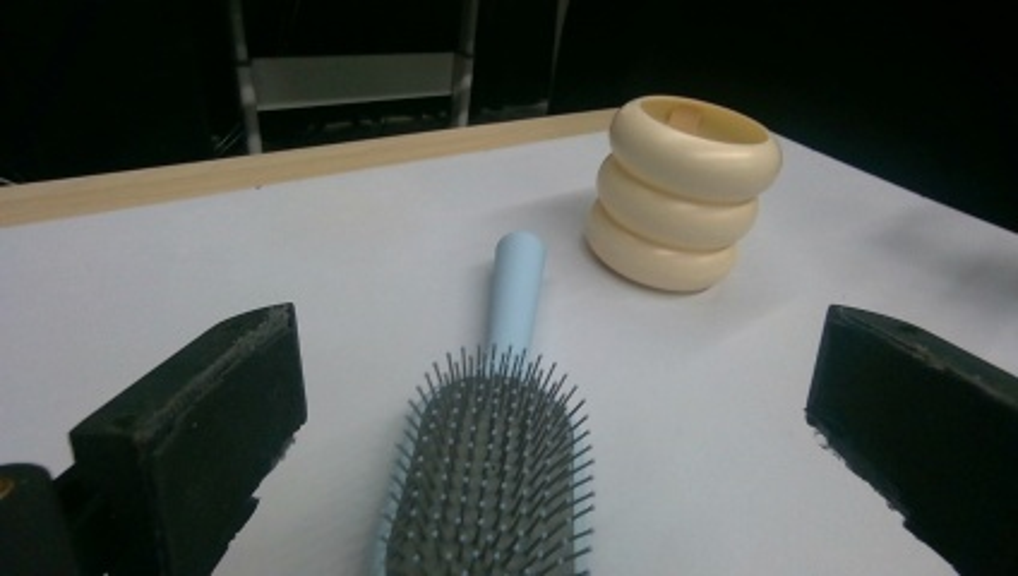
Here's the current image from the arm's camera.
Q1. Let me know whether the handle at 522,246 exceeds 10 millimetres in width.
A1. yes

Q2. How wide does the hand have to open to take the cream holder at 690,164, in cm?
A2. 9.4 centimetres

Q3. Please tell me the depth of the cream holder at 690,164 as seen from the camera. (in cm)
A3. 28.3 centimetres

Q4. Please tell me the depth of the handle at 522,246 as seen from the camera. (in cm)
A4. 30.1 centimetres

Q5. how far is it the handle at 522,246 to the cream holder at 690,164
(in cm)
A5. 10.2 centimetres

